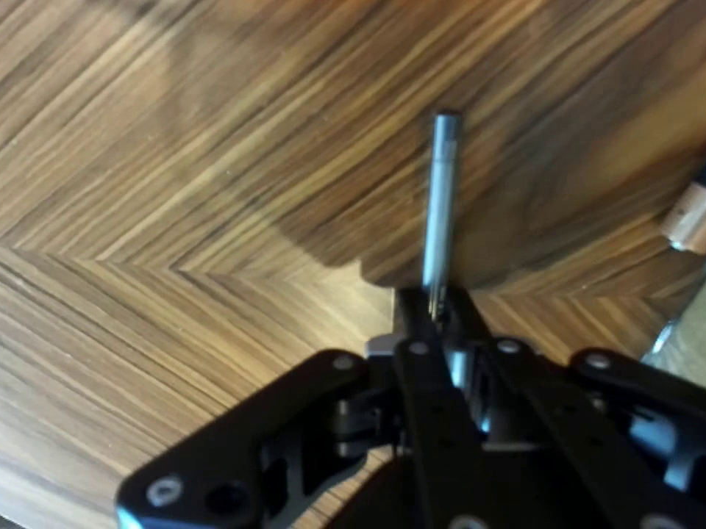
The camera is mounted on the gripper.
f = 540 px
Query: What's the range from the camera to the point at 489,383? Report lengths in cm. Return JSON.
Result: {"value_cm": 12.4}
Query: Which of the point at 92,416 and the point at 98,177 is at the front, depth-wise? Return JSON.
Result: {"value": "point at 98,177"}
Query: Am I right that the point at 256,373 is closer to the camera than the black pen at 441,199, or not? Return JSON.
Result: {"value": false}
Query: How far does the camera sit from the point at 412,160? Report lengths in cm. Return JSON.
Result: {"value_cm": 14.9}
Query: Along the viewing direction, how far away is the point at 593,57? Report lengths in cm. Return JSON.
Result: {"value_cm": 13.9}
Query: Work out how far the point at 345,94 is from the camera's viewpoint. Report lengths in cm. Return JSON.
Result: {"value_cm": 14.1}
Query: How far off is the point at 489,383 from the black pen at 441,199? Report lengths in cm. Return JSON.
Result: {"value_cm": 5.3}
